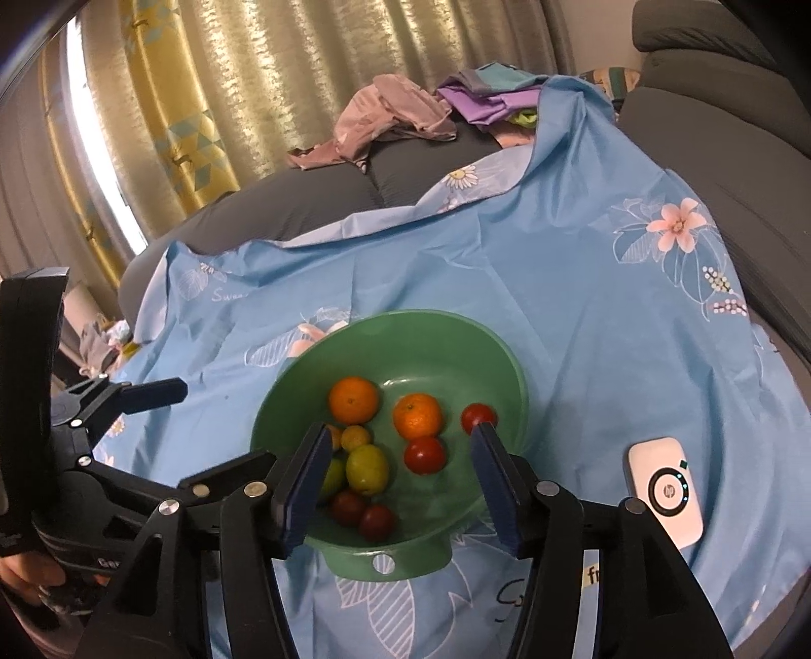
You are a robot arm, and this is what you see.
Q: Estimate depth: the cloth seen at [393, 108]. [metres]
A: Roughly 0.480 m
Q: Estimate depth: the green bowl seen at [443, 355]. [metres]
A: Roughly 0.277 m
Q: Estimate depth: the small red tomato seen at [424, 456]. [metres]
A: Roughly 0.225 m
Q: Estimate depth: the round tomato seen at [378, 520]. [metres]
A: Roughly 0.200 m
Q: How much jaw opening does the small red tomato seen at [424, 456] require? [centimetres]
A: Roughly 3.3 cm
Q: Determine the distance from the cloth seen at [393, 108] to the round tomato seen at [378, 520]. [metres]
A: Roughly 0.654 m
